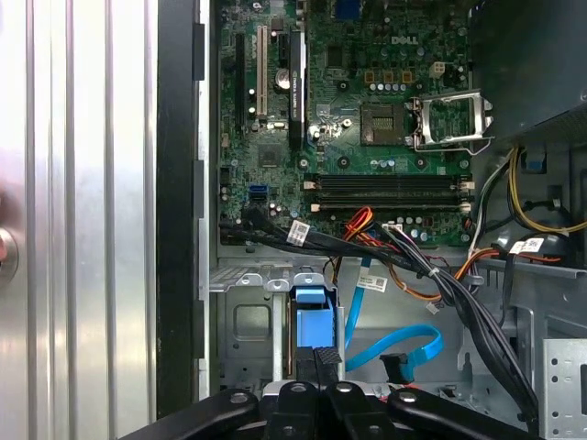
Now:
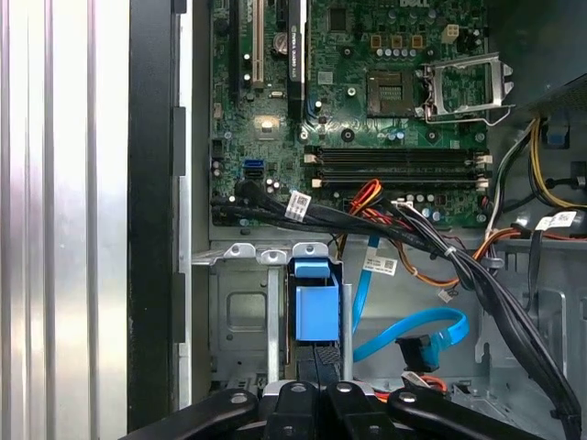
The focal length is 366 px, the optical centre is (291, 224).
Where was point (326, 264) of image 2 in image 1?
[322, 291]
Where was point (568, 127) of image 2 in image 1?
[545, 154]
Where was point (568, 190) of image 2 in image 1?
[545, 211]
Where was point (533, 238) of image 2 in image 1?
[507, 261]
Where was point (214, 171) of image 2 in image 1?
[222, 196]
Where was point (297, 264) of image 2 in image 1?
[298, 291]
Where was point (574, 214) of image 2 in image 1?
[542, 240]
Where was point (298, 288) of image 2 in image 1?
[299, 311]
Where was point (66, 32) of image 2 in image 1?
[86, 66]
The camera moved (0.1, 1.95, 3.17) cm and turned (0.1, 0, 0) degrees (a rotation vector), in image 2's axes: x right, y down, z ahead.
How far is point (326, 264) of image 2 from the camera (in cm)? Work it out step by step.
In image 1: (322, 291)
Lens distortion: small
Corrected for the turn = (322, 291) rotated by (-0.1, 0, 0) degrees = (322, 292)
Disparity in y = 292 - 264 = 28 px
Pixels from centre = 292 - 224 = 68 px
Depth = (focal length * move down - pixels from centre * move ahead) / disparity = (366 * 1.95 - 68 * 3.17) / 28 = (713.7 - 215.56) / 28 = 498.14 / 28 = 17.8 cm
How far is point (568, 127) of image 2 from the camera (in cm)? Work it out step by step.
In image 1: (545, 154)
Lens distortion: small
Corrected for the turn = (545, 154) rotated by (-0.1, 0, 0) degrees = (545, 155)
Disparity in y = 155 - 127 = 28 px
Pixels from centre = 155 - 224 = -69 px
Depth = (focal length * move down - pixels from centre * move ahead) / disparity = (366 * 1.95 - (-69) * 3.17) / 28 = (713.7 - (-218.73)) / 28 = 932.43 / 28 = 33.3 cm
